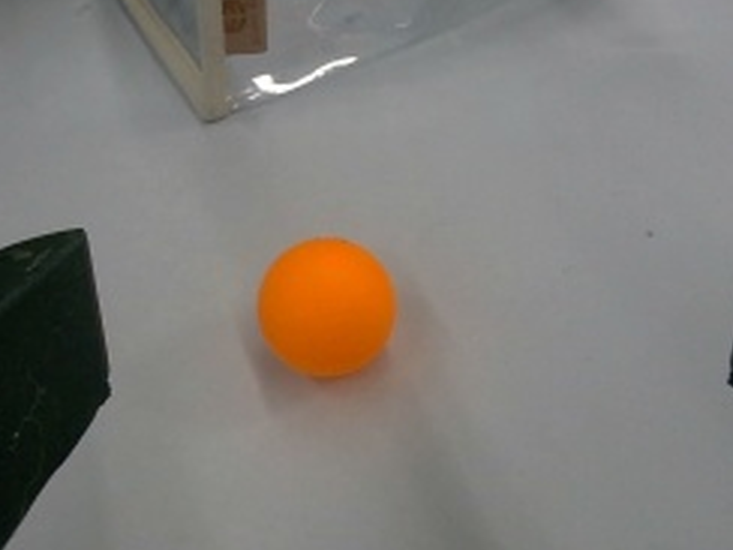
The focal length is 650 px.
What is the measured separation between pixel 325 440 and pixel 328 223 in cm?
8.3

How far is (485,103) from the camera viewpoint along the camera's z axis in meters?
0.28

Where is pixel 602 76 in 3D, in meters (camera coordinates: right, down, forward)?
(0.104, -0.087, 0.284)

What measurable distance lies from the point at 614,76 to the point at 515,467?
0.19 meters

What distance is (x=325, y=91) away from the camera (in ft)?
0.93

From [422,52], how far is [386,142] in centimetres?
6.5

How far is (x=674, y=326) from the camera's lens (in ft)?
0.67

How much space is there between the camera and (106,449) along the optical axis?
186mm

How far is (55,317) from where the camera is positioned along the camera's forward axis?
7.8 centimetres

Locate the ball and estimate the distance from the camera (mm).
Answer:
[328,311], 176 mm

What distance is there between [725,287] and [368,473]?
0.435ft

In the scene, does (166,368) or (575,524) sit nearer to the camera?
(575,524)

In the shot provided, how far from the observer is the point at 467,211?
0.24 m

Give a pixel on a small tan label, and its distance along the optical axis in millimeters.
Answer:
[241, 16], 250 millimeters

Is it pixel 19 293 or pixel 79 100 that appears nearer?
pixel 19 293

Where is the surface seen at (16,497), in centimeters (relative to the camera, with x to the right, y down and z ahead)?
(-3.8, 2.4, 7.0)

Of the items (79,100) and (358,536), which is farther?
(79,100)

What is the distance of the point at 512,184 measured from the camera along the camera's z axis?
24.6 centimetres

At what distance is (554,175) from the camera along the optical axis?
0.813ft
